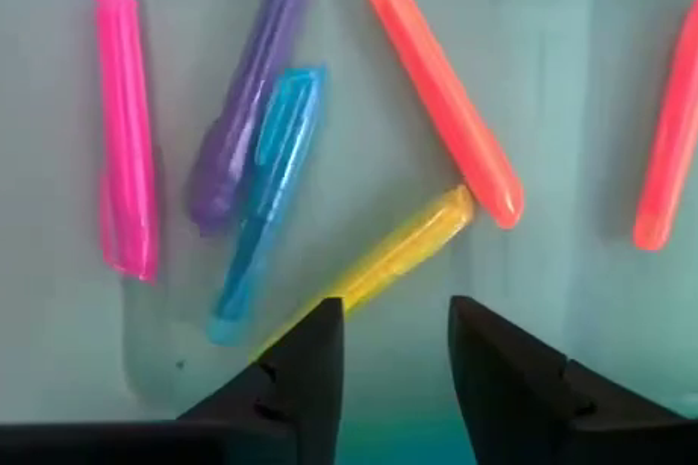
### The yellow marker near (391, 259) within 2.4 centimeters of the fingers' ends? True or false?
false

